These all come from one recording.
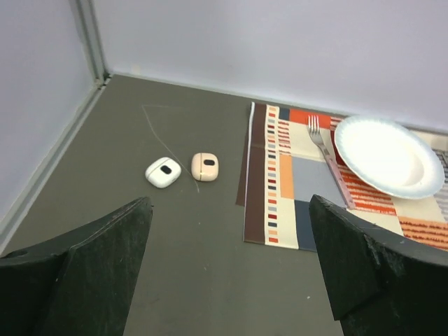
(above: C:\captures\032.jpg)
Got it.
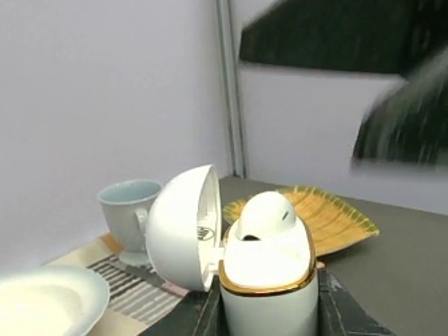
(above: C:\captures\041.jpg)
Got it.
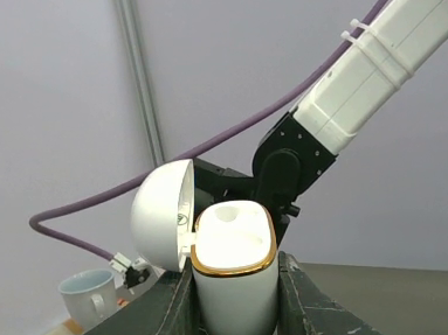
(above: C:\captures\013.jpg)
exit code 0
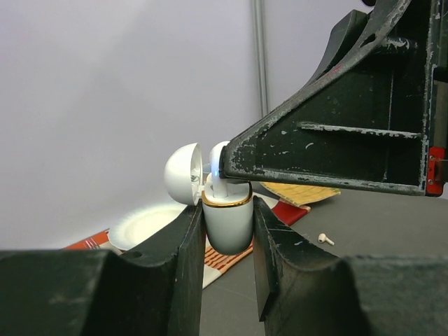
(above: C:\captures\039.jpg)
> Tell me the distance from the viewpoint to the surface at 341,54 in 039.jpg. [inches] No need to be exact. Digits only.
6
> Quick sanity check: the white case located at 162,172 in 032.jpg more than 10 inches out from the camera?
yes
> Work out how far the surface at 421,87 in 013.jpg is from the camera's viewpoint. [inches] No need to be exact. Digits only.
29
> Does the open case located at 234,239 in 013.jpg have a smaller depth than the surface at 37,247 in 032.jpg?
no
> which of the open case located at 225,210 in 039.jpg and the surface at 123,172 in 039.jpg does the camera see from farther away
surface at 123,172 in 039.jpg
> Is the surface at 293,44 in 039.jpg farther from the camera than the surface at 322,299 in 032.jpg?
yes
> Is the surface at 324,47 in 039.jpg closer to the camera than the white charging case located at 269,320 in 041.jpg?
no
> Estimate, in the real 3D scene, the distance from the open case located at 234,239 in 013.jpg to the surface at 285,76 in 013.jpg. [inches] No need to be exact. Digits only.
30
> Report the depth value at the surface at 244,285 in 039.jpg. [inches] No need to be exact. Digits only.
18
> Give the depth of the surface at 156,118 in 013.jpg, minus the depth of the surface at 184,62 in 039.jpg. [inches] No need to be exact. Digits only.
10
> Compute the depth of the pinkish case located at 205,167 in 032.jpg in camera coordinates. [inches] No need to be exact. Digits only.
18
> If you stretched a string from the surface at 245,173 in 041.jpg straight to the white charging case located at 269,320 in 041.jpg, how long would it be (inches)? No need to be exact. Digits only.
38
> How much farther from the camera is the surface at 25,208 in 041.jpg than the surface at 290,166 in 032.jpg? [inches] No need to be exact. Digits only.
9
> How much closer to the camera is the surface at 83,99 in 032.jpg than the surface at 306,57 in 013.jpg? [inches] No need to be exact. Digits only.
10
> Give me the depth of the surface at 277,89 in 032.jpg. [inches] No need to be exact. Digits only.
25
